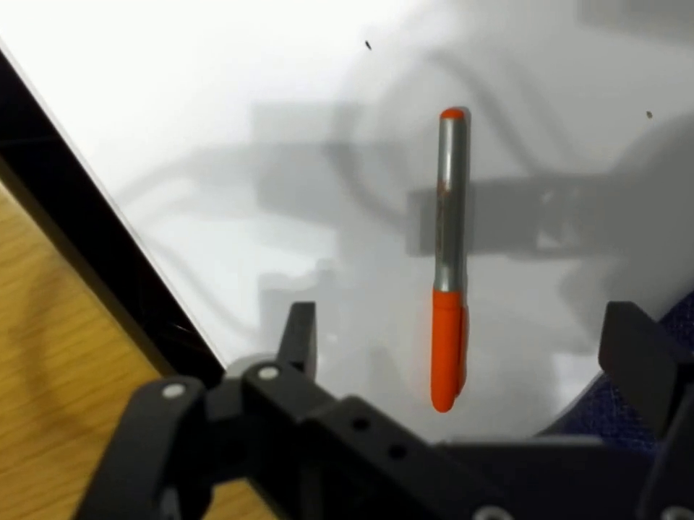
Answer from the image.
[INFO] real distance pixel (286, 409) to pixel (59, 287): 7 inches
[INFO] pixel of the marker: (452, 231)
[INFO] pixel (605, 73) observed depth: 8 inches
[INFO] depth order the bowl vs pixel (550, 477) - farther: Not in frame
